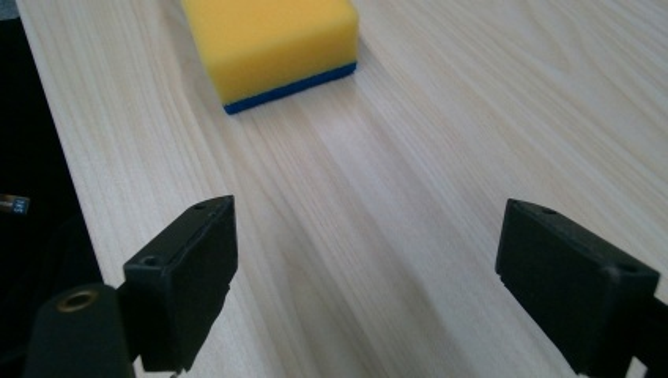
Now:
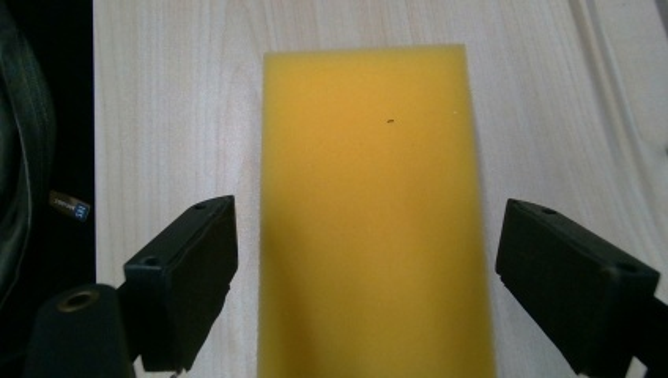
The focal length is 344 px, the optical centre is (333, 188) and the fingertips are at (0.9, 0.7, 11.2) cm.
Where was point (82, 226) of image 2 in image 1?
[27, 219]
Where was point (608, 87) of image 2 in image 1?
out of view
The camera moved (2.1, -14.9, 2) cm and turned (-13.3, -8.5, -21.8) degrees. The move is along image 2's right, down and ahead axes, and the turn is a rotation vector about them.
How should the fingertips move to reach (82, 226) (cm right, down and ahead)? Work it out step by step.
In image 1: (27, 219)
Lens distortion: small
With the camera's turn undone = (27, 219) rotated by (13.3, 8.5, 21.8) degrees = (121, 42)
Shift in y = 42 − 226 = -184 px
Pixels from centre = 42 − 188 = -146 px
Depth = (focal length × move down − pixels from centre × move ahead) ÷ shift = (344 × (-14.9) − (-146) × 2) ÷ (-184) = (-5125.6 − (-292)) ÷ (-184) = -4833.6 ÷ (-184) = 26.3 cm
Right of the camera ≈ -19.4 cm
Down from the camera ≈ 2.9 cm
Offset = (right, down, depth) − fingertips = (-19.4, 2.9, 26.3) − (0.9, 0.7, 11.2) = (-20.3, 2.2, 15.1) cm
Is that point where the fingertips would close? no
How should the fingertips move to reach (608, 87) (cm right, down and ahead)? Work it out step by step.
In image 1: out of view, so can't triangulate
Depth by eye ≈ 14.4 cm
Right of the camera ≈ 11.7 cm
Down from the camera ≈ -4.3 cm
Offset = (right, down, depth) − fingertips = (11.7, -4.3, 14.4) − (0.9, 0.7, 11.2) = (10.8, -5.0, 3.2) cm
Is that point where the fingertips would close? no
